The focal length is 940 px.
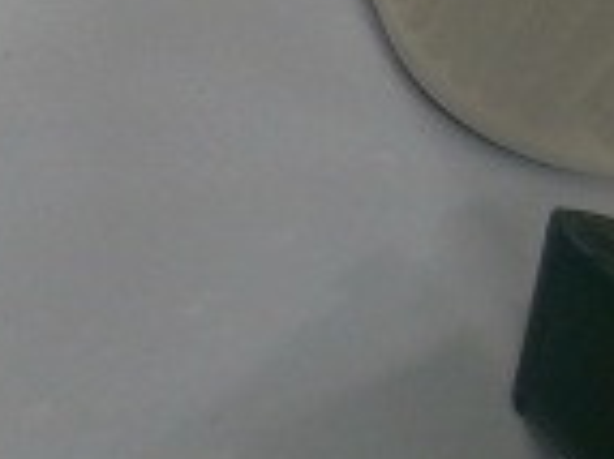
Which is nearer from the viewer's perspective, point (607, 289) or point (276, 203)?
point (607, 289)

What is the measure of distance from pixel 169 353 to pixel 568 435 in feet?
0.134

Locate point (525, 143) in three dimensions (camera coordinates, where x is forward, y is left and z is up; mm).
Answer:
(124, -26, 10)

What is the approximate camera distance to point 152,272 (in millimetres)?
108

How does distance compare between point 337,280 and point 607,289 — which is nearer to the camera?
point 607,289

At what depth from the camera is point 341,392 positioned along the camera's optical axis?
4.21 inches

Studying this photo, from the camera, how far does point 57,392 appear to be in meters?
0.099

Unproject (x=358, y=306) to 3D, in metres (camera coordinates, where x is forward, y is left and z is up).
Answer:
(0.112, -0.005, -0.009)

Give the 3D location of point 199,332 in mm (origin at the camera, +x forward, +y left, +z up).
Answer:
(106, 12, -12)

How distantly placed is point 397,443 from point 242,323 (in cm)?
2.1

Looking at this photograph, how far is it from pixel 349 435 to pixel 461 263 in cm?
2.6

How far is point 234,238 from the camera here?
11.3cm

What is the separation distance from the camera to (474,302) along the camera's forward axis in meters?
0.116

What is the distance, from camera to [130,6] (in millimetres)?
125

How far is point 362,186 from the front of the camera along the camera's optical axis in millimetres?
119

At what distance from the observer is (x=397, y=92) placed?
127 millimetres

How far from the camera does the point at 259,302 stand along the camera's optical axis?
10.9 centimetres

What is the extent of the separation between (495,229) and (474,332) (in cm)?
1.4

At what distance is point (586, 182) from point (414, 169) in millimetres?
21

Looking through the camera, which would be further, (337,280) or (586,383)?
(337,280)
